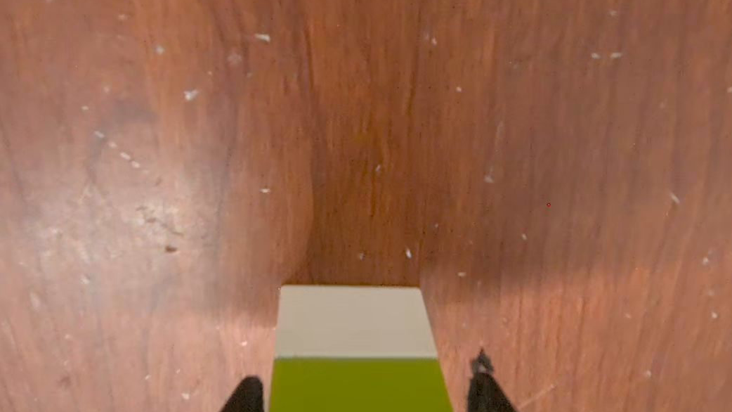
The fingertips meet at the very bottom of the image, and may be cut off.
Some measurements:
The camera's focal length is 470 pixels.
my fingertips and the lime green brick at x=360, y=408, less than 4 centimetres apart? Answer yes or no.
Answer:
yes
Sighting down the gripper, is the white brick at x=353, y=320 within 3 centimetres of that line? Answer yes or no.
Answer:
yes
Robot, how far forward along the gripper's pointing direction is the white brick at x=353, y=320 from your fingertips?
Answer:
12 millimetres
